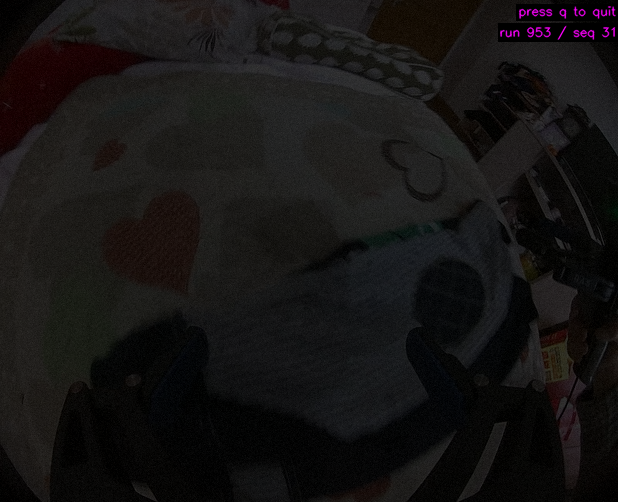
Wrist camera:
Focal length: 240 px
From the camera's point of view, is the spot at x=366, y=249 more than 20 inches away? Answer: No.
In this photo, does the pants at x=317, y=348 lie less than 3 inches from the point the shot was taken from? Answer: No.
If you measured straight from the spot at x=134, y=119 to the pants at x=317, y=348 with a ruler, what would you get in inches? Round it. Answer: 12 inches.
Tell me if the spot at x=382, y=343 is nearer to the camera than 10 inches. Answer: Yes.
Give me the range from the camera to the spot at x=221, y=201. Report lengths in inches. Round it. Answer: 7 inches.
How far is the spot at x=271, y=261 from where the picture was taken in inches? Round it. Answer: 7 inches.
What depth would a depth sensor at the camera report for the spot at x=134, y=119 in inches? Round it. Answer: 7 inches.
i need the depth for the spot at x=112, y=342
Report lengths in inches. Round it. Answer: 5 inches.
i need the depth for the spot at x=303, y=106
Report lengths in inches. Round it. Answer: 11 inches.
